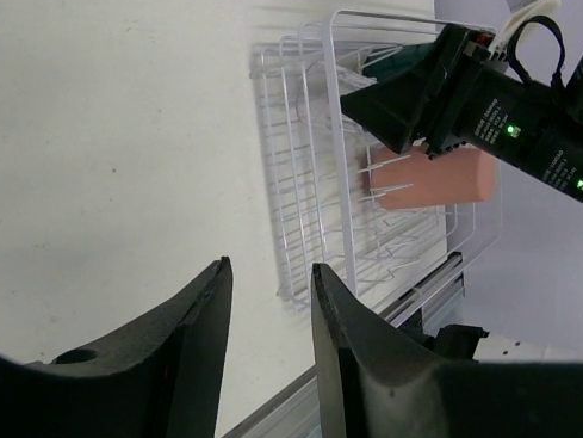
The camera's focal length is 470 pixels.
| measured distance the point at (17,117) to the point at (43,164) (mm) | 34 |
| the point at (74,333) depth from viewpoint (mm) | 345 |
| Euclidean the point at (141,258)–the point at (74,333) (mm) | 76 |
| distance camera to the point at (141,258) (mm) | 384 |
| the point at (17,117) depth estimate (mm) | 306 |
